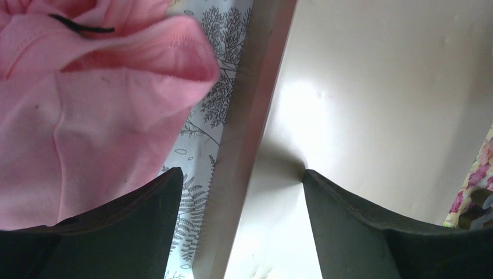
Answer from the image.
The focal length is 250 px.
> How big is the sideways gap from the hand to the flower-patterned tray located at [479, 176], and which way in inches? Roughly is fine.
12 inches to the right.
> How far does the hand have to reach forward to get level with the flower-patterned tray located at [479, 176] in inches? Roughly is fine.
Approx. 4 inches.
